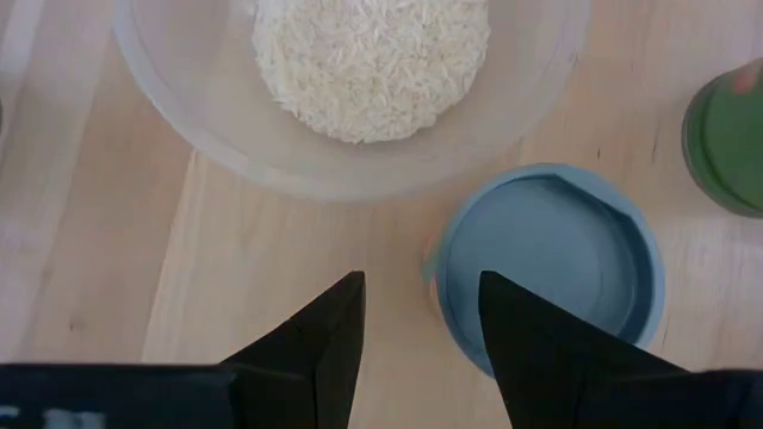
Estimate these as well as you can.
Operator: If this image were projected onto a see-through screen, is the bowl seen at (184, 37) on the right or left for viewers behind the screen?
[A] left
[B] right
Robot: B
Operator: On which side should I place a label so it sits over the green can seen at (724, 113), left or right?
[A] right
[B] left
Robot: A
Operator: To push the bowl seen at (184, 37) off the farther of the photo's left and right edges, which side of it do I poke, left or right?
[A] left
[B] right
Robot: A
